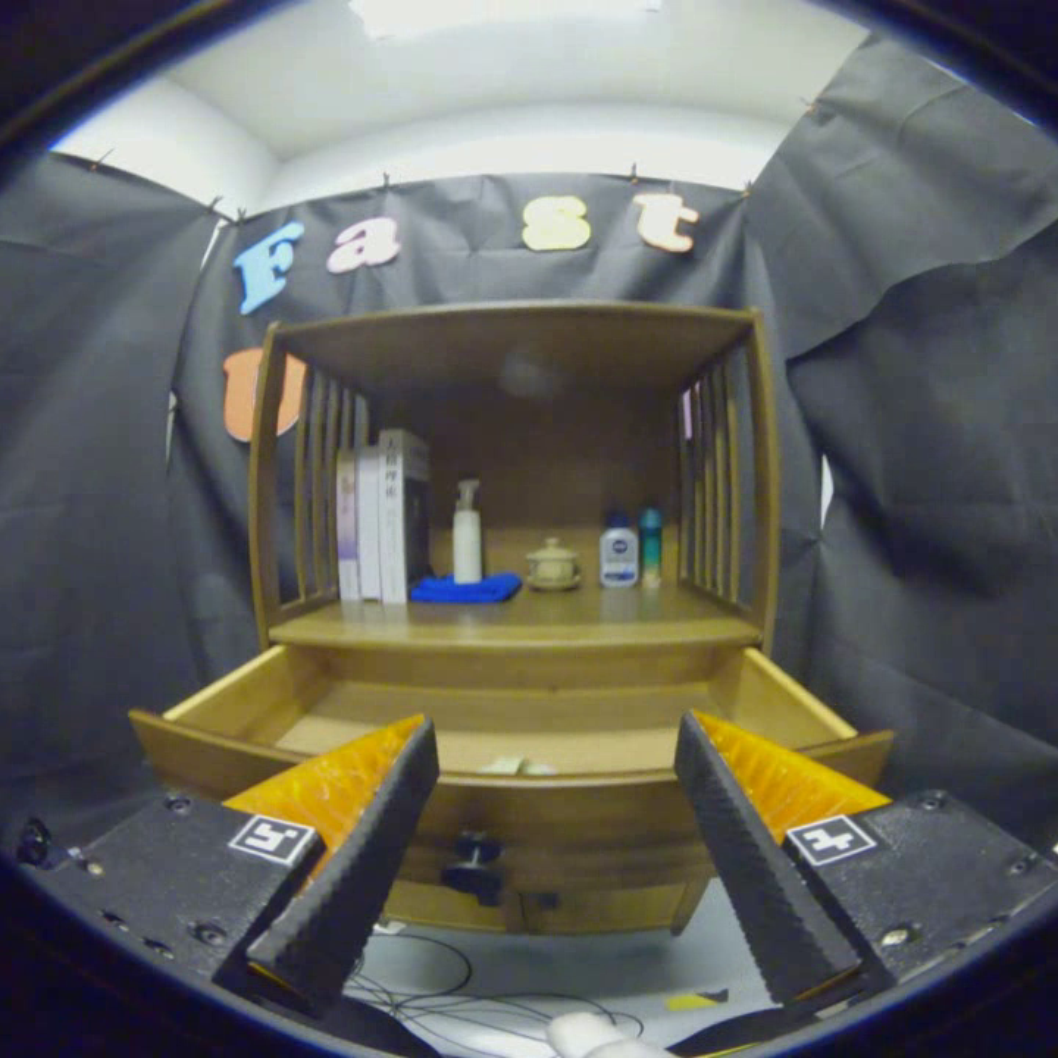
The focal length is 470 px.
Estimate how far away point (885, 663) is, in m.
0.74
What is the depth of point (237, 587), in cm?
107.8
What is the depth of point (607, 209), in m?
1.08
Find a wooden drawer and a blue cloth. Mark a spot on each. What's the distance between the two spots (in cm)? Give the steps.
Wooden drawer: pixel (575, 710), depth ≈ 51.3 cm
Blue cloth: pixel (438, 589), depth ≈ 64.7 cm
Difference across the image ≈ 23.8 cm
Depth difference = 64.7 − 51.3 = 13.4 cm
Distance = √(difference across the image² + depth difference²) = √(23.8² + 13.4²) = 27.3 cm
